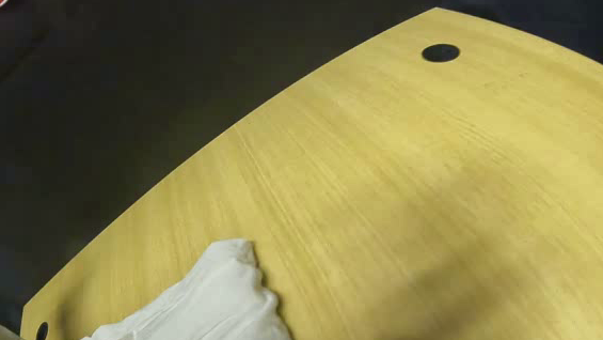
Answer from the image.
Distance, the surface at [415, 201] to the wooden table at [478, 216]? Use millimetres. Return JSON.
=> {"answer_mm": 61}
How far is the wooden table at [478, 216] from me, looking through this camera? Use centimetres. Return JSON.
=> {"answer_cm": 25.4}
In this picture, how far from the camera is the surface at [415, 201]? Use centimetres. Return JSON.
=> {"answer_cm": 29.5}
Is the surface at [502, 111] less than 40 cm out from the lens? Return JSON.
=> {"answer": true}
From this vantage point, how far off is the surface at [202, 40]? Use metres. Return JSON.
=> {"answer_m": 0.440}
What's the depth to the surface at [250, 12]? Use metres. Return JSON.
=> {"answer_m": 0.443}
